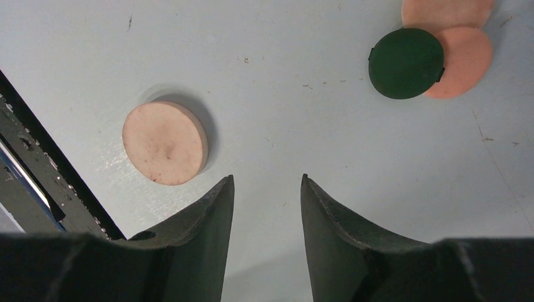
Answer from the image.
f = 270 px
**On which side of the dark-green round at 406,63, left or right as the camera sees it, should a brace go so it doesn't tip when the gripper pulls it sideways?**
Left.

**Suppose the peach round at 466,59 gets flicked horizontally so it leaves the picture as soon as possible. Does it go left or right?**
Right.

